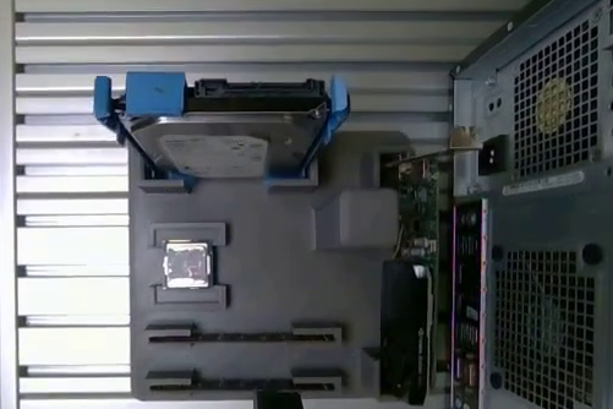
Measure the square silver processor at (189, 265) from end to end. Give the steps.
Real span ≈ 3.5 cm
Endpoints: (163, 265), (211, 265)
Apparent span = 211 − 163 = 48 px
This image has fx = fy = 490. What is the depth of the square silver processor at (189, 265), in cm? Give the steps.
Distance from the camera = focal length × real span ÷ apparent span = 490 × 3.5 ÷ 48 = 35.7 cm
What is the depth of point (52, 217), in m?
0.376
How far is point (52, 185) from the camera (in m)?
0.375
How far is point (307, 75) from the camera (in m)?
0.376
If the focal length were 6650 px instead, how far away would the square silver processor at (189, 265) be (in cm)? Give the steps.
Distance from the camera = focal length × real span ÷ apparent span = 6650 × 3.5 ÷ 48 = 484.9 cm
